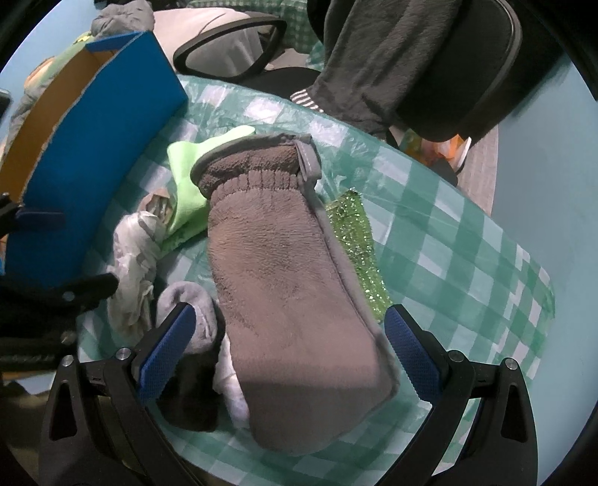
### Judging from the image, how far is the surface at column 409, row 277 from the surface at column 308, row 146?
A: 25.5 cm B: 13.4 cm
B

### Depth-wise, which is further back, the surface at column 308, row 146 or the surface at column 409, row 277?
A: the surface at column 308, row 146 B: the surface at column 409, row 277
B

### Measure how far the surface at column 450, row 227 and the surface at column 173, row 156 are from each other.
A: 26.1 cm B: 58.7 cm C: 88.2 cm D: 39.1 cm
A

